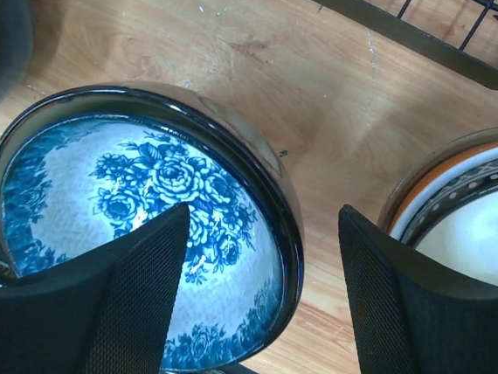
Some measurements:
[INFO] axial distance tip to the blue-and-white floral bowl near 115,151: 1in
[INFO] required lateral move for the blue-and-white floral bowl near 115,151: left
